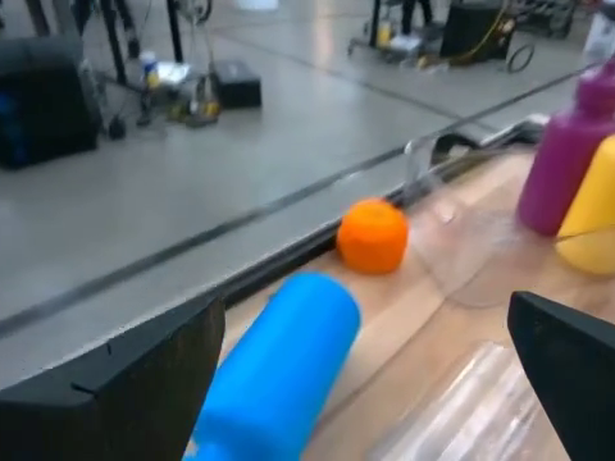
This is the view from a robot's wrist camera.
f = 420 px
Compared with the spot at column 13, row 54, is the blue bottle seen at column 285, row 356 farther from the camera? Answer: no
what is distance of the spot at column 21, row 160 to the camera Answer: about 7.7 ft
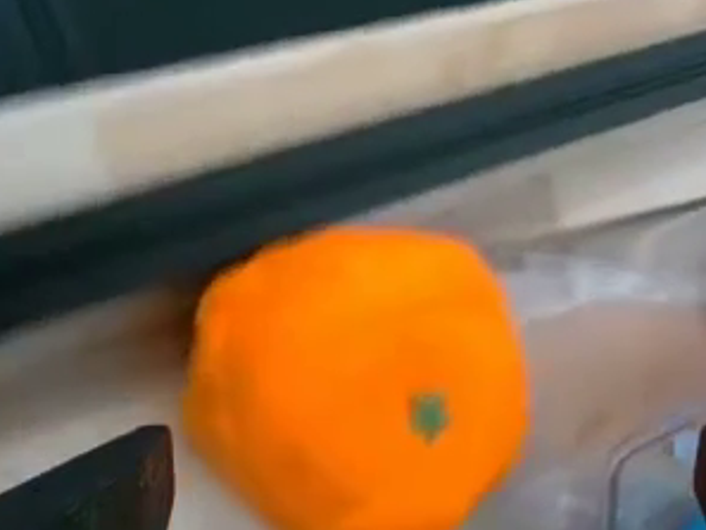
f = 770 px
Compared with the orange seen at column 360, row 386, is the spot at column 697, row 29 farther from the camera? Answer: yes
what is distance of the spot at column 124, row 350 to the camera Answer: about 0.6 ft
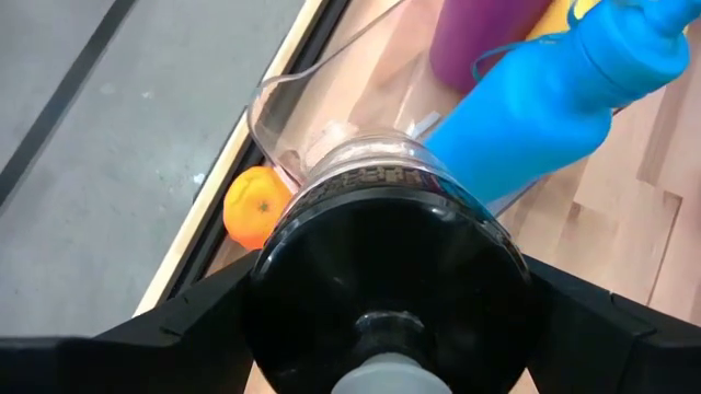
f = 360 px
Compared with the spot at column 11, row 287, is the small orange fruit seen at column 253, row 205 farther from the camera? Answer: no
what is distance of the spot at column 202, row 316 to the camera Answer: about 0.2 ft
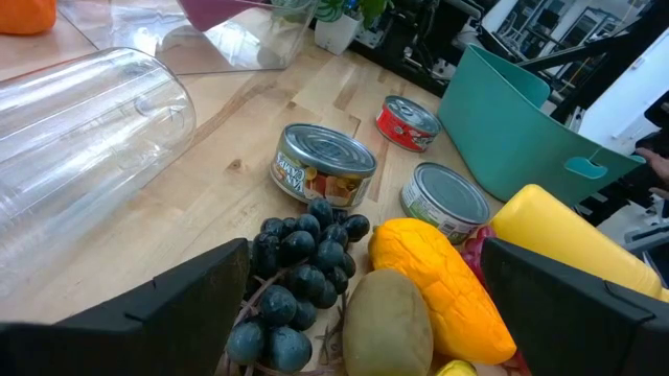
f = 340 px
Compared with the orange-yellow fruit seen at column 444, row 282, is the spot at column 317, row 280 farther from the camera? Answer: no
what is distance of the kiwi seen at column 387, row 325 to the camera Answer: about 0.6 ft
